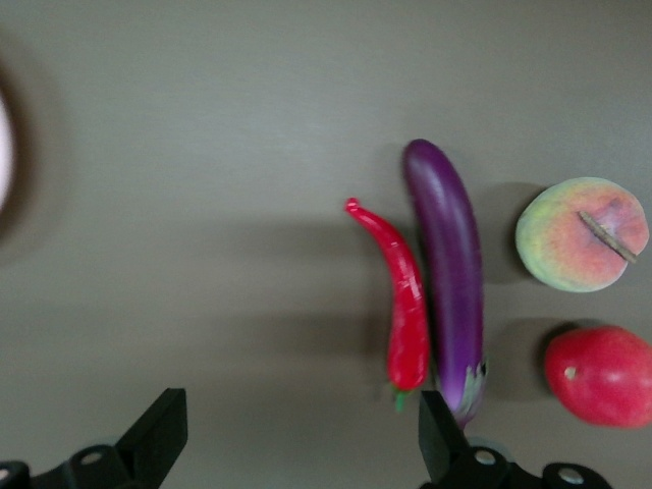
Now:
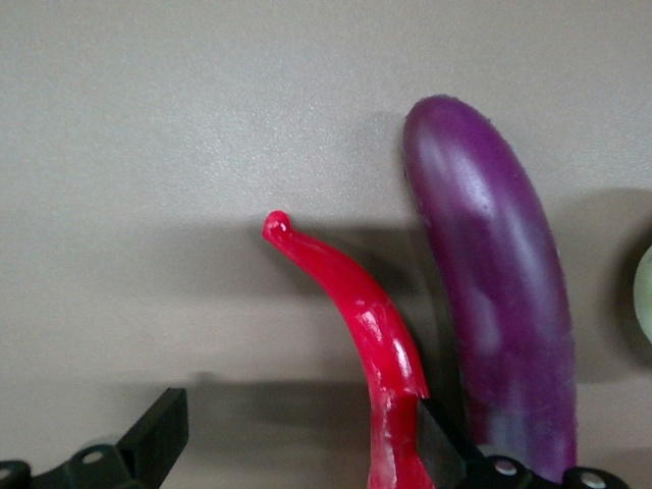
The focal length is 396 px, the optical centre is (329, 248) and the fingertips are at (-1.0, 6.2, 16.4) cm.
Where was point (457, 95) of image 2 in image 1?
[430, 137]
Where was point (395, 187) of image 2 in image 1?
[399, 181]
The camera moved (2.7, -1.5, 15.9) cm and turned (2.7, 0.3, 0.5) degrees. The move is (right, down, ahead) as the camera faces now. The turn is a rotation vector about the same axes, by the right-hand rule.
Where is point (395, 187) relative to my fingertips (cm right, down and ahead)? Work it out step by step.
Match in image 1: (399, 181)
Lens distortion: small, but the point shifts too little to triangulate reliably
Depth by eye ≈ 15.7 cm
Right of the camera = (x - centre x) * depth / focal length = (395 - 329) * 15.7 / 396 = 2.6 cm
Down from the camera = (y - centre y) * depth / focal length = (187 - 248) * 15.7 / 396 = -2.4 cm
From the fingertips = (right, down, depth) - fingertips = (2.6, -2.4, 15.7) - (-1.0, 6.2, 16.4) = (3.6, -8.6, -0.7) cm
Between the fingers? no
